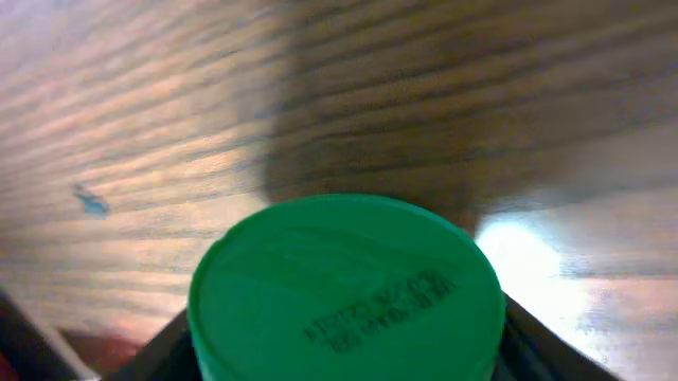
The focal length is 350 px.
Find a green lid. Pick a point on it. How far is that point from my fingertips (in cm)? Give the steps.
Where the fingertips would meet: at (335, 315), depth: about 9.5 cm
Green lid: at (346, 292), depth: about 6.7 cm
Forward = object depth - fingertip depth = 6.7 - 9.5 = -2.8 cm
Right of the fingertips: about 0.2 cm
Down from the fingertips: about -1.5 cm
Total distance = sqrt(forward^2 + right^2 + down^2) = sqrt((-2.8)^2 + 0.2^2 + (-1.5)^2) = 3.2 cm
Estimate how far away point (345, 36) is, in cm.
8.5
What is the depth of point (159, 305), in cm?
16.4
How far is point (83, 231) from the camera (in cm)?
15.3
